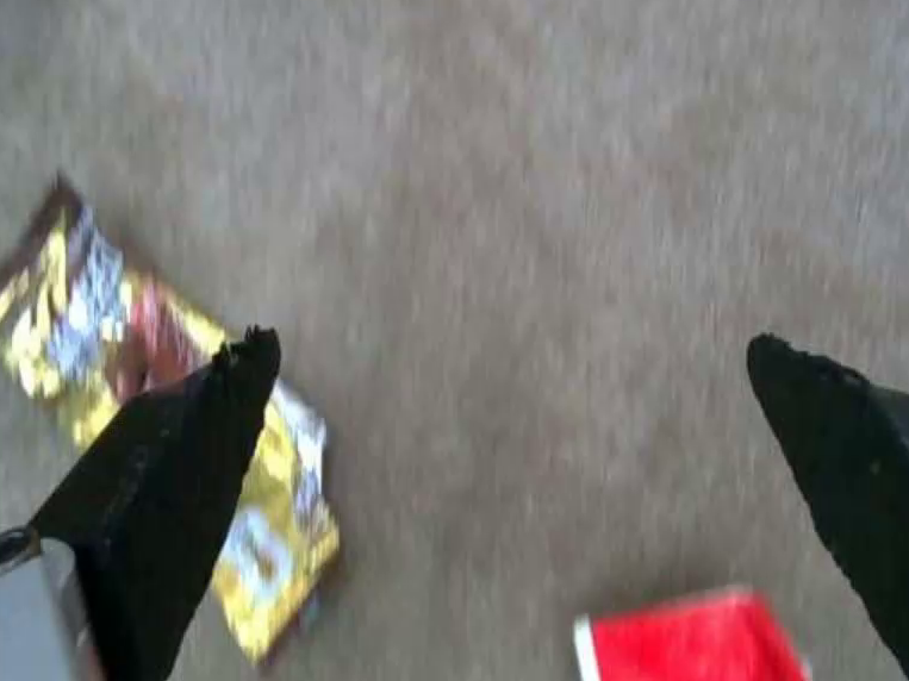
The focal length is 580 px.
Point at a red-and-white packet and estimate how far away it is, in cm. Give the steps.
Pixel: (709, 662)
Opposite edges: (578, 658), (801, 658)
Span in pixels = 801 - 578 = 223 px
Real span: about 8.0 cm
Distance from the camera = focal length * real span / span in pixels = 580 * 8.0 / 223 = 20.8 cm
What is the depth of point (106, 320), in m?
0.284
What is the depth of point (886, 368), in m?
0.277
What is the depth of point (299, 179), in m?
0.317
